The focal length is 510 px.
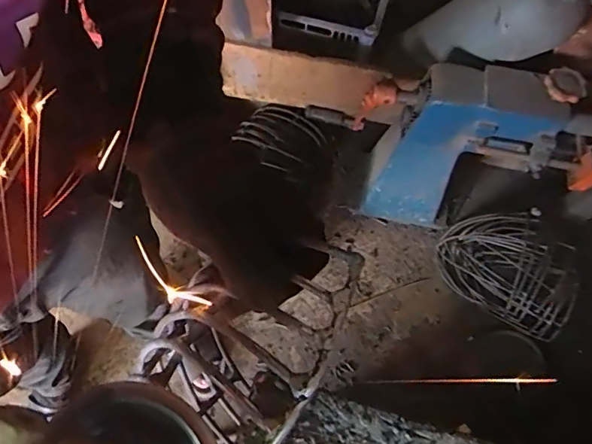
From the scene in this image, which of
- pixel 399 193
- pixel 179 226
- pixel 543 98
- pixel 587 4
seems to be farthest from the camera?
pixel 399 193

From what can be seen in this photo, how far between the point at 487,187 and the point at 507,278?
332mm

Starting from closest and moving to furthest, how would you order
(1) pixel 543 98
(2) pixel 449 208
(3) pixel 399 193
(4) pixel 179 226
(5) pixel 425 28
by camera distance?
(4) pixel 179 226
(1) pixel 543 98
(5) pixel 425 28
(3) pixel 399 193
(2) pixel 449 208

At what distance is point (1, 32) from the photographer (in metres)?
0.212

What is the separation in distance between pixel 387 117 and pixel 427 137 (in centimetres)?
17.2

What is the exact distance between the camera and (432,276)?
1.184 metres

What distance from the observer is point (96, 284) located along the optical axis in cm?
49.9

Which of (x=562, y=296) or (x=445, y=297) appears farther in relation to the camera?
(x=445, y=297)

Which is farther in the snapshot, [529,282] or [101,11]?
[529,282]

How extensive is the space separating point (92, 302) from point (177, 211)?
0.325 metres

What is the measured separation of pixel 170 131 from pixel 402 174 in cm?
87.0

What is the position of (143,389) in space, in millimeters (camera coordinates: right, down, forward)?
(-65, 71, 211)

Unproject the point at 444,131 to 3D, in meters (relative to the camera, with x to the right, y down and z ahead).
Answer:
(0.286, -0.175, 0.987)

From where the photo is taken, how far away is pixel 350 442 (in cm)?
22.5

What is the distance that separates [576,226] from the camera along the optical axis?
123.3 centimetres

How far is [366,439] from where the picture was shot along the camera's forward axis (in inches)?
8.89

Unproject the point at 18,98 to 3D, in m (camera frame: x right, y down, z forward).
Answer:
(-0.135, -0.060, 0.239)

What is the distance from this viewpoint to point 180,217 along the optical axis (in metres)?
0.277

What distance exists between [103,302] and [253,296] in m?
0.359

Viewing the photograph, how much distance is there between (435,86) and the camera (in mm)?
893

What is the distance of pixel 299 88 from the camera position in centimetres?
117.3

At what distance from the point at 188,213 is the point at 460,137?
797 millimetres

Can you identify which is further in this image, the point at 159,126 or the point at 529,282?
the point at 529,282
